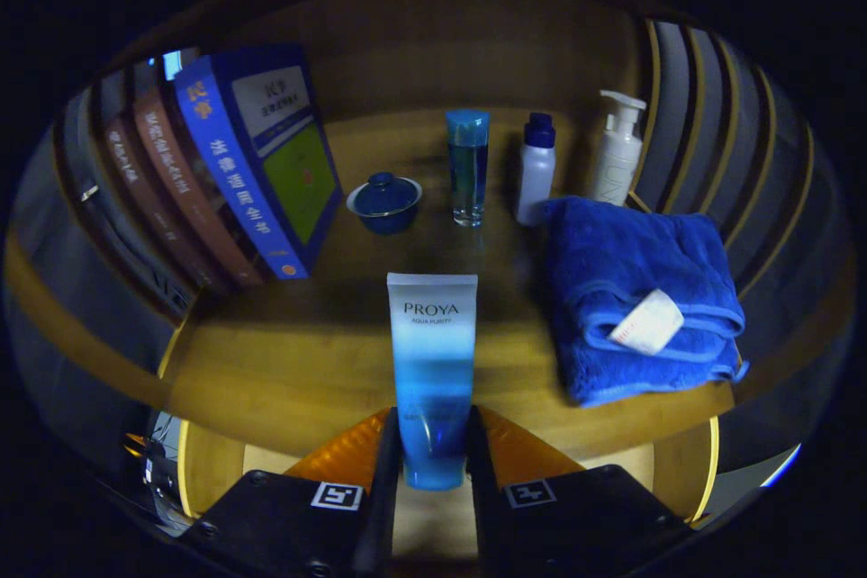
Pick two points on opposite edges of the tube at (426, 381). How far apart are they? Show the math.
True span ≈ 3.0 cm
Endpoints: (396, 381), (472, 382)
Span in pixels = √((472 - 396)² + (382 - 381)²) = 76 px
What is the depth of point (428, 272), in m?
0.27
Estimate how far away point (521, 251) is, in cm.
27.9
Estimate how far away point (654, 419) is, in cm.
15.3
